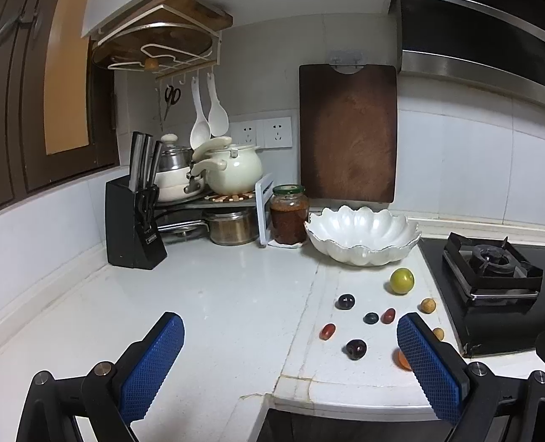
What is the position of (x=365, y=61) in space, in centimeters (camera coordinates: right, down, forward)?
(24.9, -45.4, 58.9)

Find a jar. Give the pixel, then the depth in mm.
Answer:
[288, 216], 642 mm

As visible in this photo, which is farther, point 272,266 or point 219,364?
point 272,266

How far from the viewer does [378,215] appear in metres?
0.697

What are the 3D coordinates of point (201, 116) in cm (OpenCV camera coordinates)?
(-20.8, -30.5, 68.7)

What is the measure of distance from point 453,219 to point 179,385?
0.808m

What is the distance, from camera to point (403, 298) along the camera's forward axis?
0.416 meters

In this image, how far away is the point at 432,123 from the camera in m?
0.590

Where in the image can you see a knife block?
(133,224)

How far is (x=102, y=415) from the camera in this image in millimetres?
45

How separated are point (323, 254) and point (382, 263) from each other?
15.0 cm

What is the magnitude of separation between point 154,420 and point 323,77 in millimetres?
802

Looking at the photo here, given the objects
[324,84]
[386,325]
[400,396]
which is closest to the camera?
[400,396]

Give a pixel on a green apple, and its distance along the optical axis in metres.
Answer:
(401, 280), 0.413 metres

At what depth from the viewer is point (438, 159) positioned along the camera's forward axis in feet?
2.023

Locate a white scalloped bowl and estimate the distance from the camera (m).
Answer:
[362,234], 0.683 m

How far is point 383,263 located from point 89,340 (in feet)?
1.989

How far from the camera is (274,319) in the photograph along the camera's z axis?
0.403 meters

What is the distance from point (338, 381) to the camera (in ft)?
0.894

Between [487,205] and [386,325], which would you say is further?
[487,205]

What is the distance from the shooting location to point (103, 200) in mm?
644
